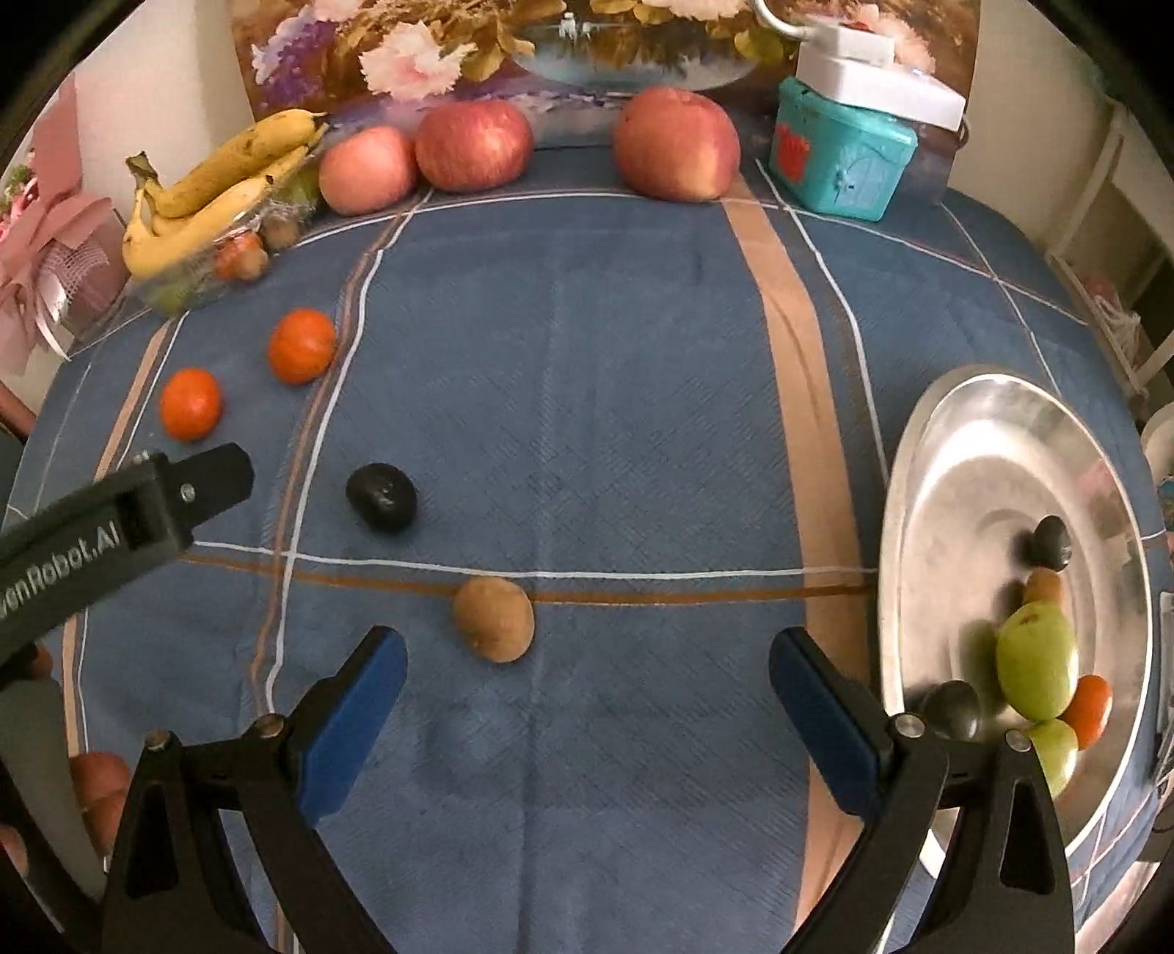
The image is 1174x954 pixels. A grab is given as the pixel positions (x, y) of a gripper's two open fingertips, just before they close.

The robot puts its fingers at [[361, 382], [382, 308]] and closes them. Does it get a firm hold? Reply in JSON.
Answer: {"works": false, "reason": "misses"}

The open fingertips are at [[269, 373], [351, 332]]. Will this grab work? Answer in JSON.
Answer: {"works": true}

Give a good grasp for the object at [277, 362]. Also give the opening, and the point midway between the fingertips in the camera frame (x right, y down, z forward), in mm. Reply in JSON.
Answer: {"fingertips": [[266, 396], [353, 316]], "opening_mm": 58, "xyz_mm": [-133, -72, 179]}

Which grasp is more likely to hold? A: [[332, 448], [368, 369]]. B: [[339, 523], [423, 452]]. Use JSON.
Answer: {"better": "B", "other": "misses"}

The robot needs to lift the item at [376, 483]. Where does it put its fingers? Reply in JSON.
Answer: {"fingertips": [[353, 549], [429, 456]]}

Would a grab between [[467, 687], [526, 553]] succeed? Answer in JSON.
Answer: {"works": true}

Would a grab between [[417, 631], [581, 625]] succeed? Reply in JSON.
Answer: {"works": true}

